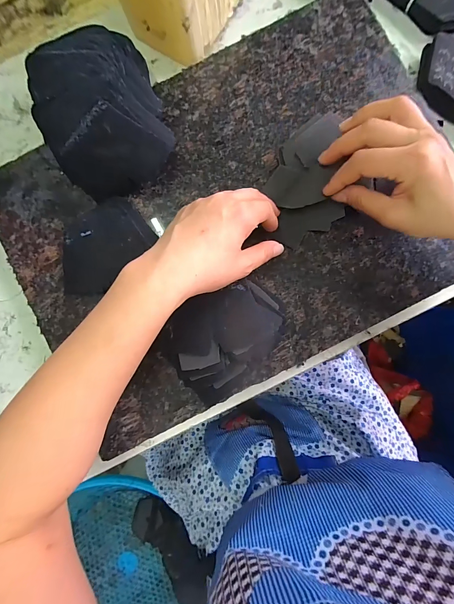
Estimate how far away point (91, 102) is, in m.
0.25
